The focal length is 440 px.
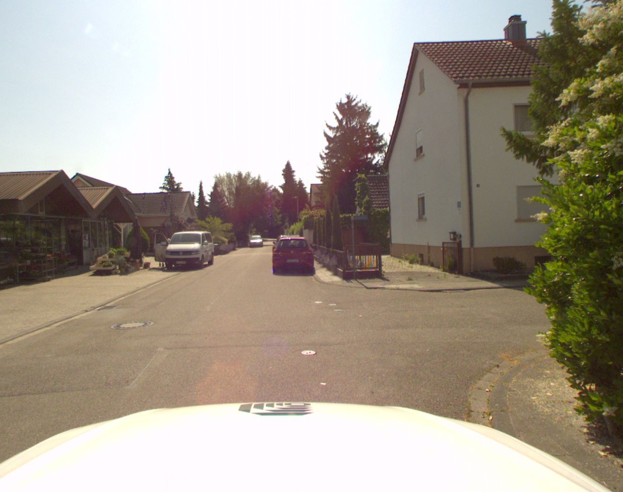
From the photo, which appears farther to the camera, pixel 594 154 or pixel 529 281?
pixel 529 281

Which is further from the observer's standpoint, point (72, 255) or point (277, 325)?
point (72, 255)

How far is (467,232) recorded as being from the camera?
1559cm

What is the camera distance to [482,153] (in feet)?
50.8

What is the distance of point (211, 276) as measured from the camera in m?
17.9

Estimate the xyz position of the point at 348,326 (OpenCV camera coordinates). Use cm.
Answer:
(58, 131, 746)

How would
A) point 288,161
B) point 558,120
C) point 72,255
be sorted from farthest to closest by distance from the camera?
1. point 288,161
2. point 72,255
3. point 558,120

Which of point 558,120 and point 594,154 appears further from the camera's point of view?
point 558,120

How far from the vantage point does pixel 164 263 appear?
23623mm

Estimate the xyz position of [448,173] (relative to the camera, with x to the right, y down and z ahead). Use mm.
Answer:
(4895, -2625, 16596)

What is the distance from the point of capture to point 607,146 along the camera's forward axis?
3487 millimetres

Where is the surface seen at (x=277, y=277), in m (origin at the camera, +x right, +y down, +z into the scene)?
(-1.37, 1.15, 16.59)

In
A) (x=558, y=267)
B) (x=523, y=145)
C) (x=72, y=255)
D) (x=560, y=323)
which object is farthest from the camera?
(x=72, y=255)

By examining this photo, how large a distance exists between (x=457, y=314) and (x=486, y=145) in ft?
29.4

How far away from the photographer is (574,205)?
362 cm

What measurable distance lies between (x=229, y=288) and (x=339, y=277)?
418 cm

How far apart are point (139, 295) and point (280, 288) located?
414cm

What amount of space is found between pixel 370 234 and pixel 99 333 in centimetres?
2377

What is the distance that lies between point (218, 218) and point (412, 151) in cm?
4248

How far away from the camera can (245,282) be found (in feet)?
48.5

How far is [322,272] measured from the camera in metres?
18.2

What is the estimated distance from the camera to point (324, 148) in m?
59.3

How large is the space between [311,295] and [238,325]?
399cm
